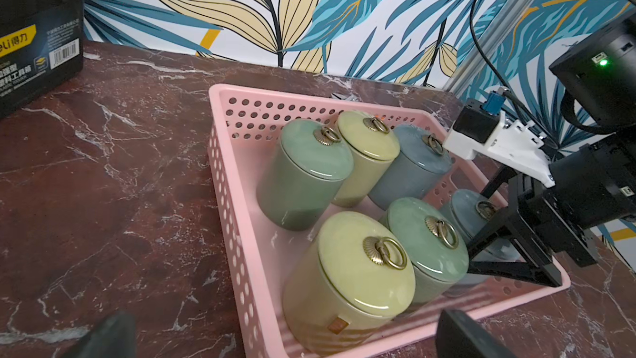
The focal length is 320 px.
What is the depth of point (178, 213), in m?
0.31
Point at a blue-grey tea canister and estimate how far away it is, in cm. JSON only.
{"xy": [467, 209], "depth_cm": 33.1}
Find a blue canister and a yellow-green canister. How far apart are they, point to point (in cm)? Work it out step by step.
Blue canister: at (416, 170), depth ~ 37.7 cm
Yellow-green canister: at (350, 287), depth ~ 21.9 cm
Offset in the image plane ~ 12.7 cm
Depth offset = 37.7 - 21.9 = 15.8 cm
Distance = sqrt(offset in the image plane**2 + depth offset**2) = sqrt(12.7**2 + 15.8**2) = 20.3 cm
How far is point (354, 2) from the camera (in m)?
0.61
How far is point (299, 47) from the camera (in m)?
0.63
